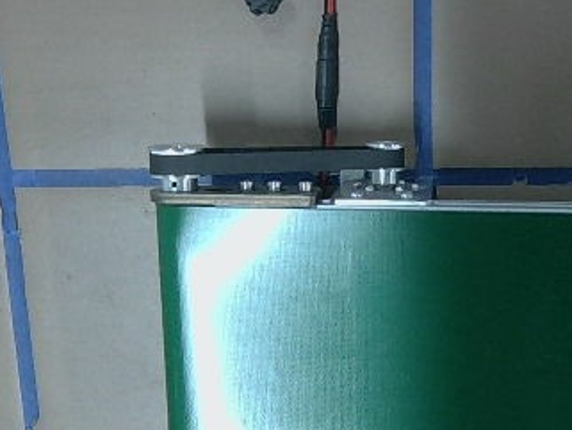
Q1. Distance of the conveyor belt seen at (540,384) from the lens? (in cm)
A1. 39.6 centimetres.

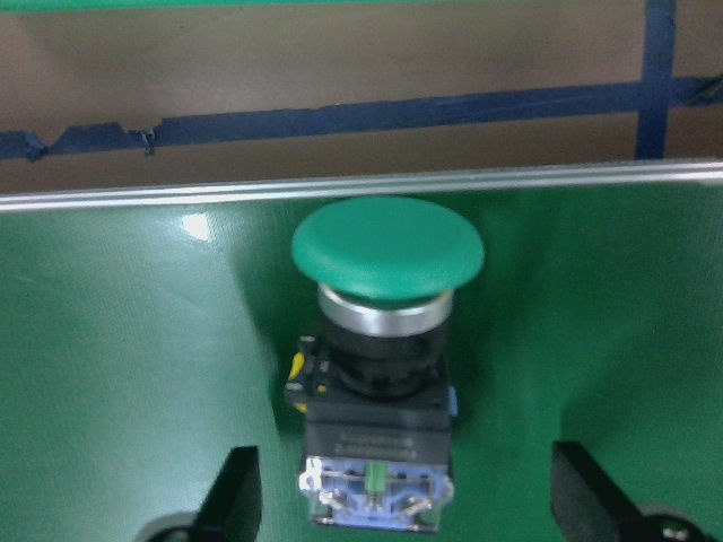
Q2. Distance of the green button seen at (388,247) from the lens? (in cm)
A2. 11.8 centimetres.

